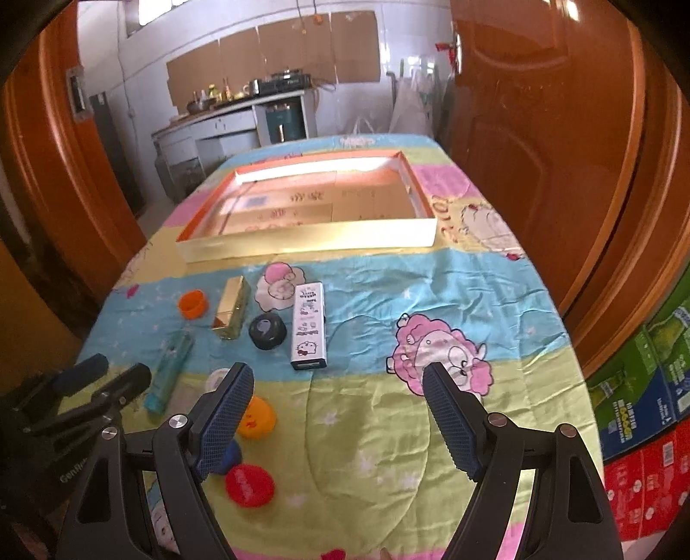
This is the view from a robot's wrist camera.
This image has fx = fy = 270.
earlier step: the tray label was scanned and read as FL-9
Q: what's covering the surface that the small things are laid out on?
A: it's a colourful cloth with cartoon sheep printed on it.
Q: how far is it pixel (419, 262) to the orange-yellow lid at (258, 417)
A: ~19.8 centimeters.
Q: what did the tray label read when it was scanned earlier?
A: the tray label read FL-9.
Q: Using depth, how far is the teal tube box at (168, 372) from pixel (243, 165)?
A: ~51.6 centimeters.
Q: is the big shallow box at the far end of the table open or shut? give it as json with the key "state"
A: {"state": "open"}
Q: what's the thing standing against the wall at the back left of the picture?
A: it's a kitchen counter with a stove and some bottles on top.
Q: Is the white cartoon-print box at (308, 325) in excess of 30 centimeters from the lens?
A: No.
